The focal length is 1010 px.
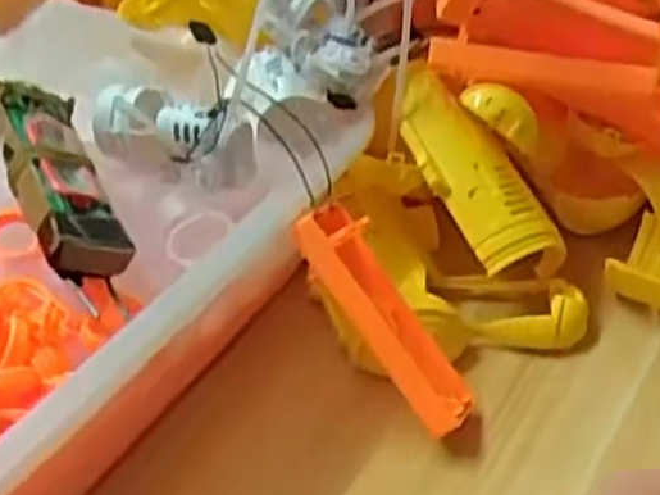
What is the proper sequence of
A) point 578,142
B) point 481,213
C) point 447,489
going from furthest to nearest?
point 578,142, point 481,213, point 447,489

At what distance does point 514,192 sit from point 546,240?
0.094ft

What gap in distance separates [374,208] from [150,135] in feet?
0.378

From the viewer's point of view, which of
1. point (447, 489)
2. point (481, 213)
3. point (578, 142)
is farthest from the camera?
point (578, 142)

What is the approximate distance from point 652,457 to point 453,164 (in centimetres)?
16.4

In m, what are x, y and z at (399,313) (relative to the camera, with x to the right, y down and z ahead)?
(0.031, 0.029, 0.448)

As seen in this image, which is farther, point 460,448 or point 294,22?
point 294,22

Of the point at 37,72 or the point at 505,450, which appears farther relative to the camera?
the point at 37,72

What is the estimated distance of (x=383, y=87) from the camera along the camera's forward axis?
497 millimetres

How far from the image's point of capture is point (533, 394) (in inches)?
18.06

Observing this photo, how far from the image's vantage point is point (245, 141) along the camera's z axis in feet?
1.461

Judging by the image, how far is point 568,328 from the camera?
18.61 inches

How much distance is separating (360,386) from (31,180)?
170 millimetres

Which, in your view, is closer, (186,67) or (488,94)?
(488,94)

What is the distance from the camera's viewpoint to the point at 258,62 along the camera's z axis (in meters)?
0.515

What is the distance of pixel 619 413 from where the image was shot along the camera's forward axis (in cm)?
44.8

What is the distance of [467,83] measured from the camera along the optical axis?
1.629 ft

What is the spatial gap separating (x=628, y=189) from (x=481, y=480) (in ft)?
0.614

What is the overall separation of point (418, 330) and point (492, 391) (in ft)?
0.152

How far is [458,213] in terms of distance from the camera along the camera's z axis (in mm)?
478

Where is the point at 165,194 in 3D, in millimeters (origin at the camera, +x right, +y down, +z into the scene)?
(-72, -23, 457)

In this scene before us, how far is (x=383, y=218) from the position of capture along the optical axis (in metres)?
0.504

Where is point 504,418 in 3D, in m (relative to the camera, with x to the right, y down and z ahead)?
(0.078, 0.077, 0.447)
